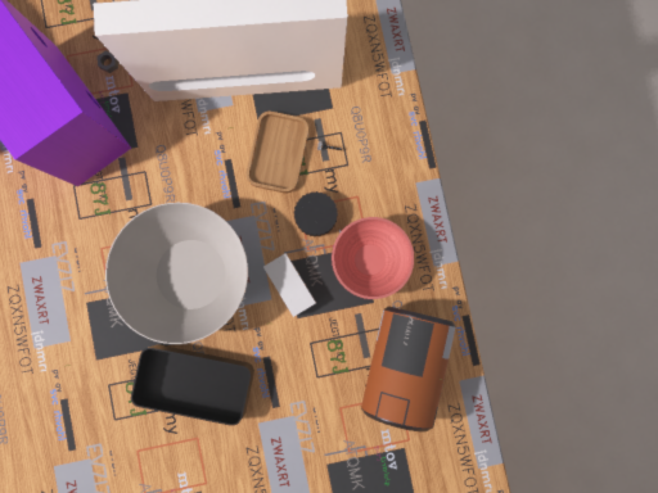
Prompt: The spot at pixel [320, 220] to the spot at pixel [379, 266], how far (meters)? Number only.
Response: 0.082

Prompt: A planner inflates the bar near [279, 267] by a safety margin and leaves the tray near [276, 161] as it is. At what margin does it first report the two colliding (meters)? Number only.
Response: 0.067

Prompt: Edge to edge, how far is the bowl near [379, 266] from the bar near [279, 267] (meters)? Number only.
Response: 0.035

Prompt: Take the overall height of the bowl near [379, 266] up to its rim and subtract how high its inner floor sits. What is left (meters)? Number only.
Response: 0.037

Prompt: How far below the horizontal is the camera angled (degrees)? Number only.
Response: 86

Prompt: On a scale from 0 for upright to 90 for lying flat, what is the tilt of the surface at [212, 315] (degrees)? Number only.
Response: 34

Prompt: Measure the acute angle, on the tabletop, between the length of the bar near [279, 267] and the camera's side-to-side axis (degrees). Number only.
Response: 59

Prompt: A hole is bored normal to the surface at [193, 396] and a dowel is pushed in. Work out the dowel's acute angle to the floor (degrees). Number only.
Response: 90

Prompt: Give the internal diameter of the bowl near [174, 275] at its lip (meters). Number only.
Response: 0.135

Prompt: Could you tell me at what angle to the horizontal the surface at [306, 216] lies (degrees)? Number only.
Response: 0

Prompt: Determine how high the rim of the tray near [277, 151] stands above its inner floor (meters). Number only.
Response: 0.008

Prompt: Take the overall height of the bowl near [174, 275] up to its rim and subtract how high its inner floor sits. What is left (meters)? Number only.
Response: 0.062

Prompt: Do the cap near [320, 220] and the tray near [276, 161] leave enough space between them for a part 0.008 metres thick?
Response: Yep

